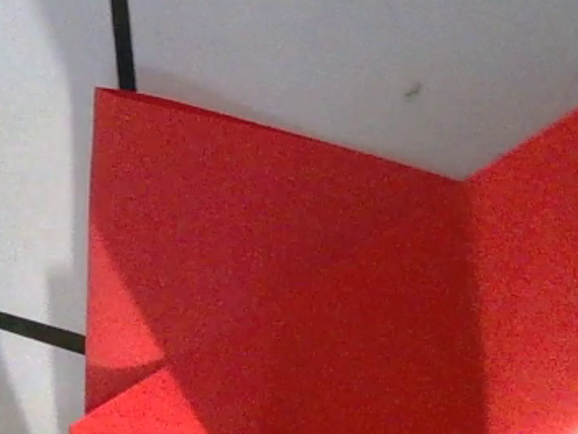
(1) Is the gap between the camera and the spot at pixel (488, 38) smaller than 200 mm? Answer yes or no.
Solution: yes
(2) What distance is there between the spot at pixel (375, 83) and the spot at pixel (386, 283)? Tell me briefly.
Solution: Somewhere around 22 mm.
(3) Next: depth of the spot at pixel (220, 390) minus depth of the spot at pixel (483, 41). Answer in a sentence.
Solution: The spot at pixel (220, 390) sits 24 mm further back.
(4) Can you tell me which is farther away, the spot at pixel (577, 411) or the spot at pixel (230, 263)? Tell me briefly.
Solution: Looks like the spot at pixel (230, 263).
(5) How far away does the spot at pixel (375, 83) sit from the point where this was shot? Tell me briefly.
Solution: Roughly 73 mm from the viewpoint.
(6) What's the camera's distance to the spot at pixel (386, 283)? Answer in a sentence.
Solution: I'd estimate 73 mm.
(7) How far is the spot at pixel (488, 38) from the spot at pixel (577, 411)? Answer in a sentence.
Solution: The distance is about 37 mm.
